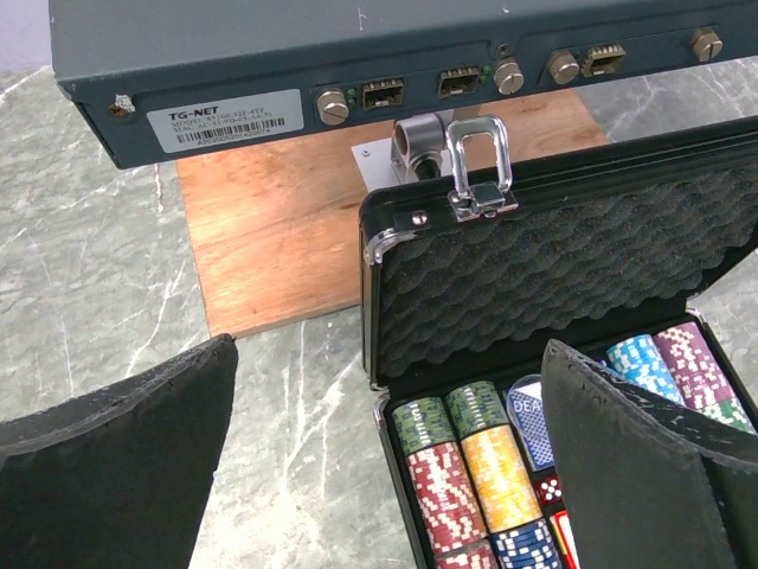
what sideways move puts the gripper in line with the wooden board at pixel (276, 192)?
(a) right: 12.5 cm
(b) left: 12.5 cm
b
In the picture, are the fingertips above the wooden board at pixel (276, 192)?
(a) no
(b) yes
a
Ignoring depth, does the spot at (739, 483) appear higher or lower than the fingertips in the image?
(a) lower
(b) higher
a
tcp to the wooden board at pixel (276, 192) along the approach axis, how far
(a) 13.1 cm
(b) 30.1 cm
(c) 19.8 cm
b
